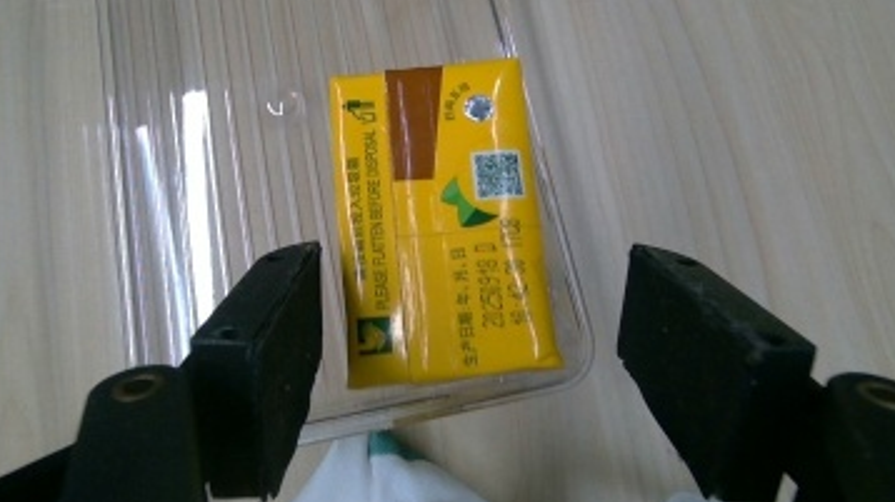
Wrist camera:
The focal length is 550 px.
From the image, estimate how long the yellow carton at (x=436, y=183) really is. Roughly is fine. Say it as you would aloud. sixty-one millimetres
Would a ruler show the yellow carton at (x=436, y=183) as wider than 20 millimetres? yes
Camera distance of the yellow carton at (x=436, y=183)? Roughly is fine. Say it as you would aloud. one hundred four millimetres
